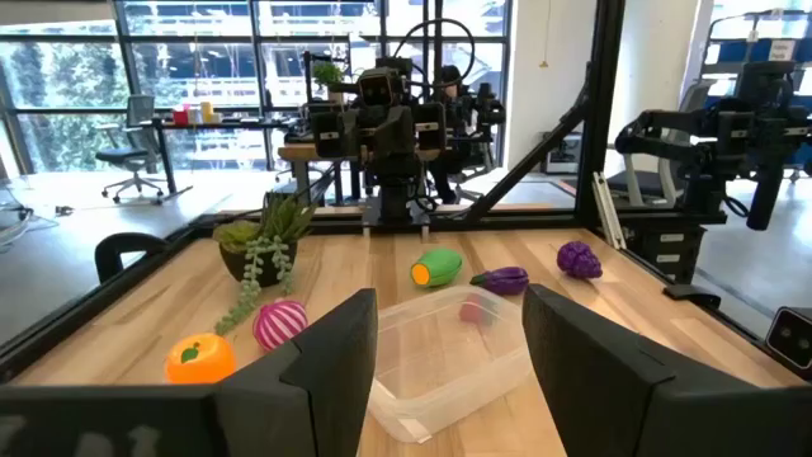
### Output the position of the striped ball minus the position of the fingertips, along camera axes x forward, y left, z up, in millimeters.
(291, 136, -69)

